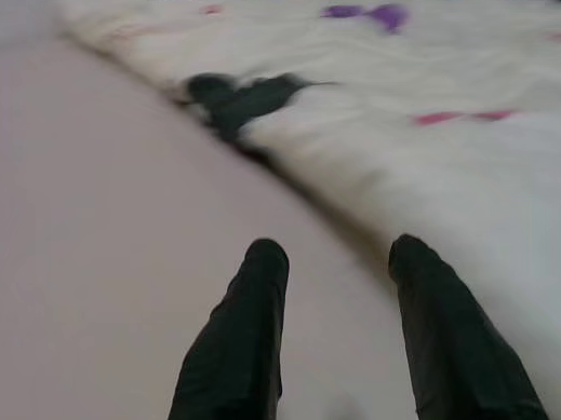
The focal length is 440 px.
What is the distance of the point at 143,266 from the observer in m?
0.330

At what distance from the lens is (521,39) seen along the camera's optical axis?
0.437 meters

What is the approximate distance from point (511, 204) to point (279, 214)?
0.177 m

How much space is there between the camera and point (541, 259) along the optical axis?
0.687ft

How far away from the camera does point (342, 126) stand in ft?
1.079

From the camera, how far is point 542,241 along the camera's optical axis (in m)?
0.216

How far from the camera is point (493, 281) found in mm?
213

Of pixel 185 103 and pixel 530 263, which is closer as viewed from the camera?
pixel 530 263

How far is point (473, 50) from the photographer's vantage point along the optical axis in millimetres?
427

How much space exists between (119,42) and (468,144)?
18.53 inches

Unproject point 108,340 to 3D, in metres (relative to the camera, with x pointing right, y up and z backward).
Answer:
(-0.107, -0.082, -0.287)

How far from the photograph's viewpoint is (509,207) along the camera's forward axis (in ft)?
0.770

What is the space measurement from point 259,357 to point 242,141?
344 mm

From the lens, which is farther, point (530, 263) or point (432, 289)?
point (530, 263)

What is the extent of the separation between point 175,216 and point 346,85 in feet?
0.638

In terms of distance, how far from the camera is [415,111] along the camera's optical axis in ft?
1.192

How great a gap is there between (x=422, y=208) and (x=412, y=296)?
0.568 feet

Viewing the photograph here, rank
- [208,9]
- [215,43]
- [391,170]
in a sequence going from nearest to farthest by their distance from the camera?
[391,170]
[215,43]
[208,9]

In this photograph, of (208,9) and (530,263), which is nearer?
(530,263)

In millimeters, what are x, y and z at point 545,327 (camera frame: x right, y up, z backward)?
(119, -53, -194)

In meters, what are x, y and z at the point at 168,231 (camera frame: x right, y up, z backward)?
(-0.088, -0.017, -0.356)

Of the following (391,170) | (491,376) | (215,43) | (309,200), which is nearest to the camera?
(491,376)

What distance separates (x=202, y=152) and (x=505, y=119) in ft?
0.878
